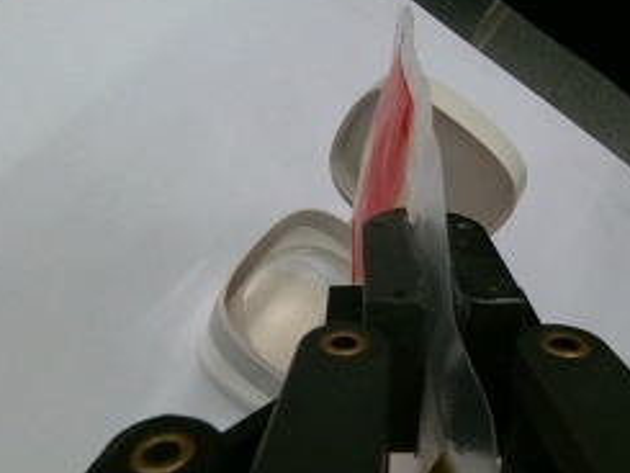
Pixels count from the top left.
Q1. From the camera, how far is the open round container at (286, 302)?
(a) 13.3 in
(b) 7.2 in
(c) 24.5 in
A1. (a) 13.3 in

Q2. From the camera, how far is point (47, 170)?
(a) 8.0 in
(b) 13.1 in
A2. (b) 13.1 in

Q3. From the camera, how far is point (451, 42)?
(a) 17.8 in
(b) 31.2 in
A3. (a) 17.8 in

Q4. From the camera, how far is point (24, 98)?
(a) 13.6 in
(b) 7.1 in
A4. (a) 13.6 in

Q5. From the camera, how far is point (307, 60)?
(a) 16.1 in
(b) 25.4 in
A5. (a) 16.1 in

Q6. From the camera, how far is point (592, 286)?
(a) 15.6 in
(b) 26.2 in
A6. (a) 15.6 in

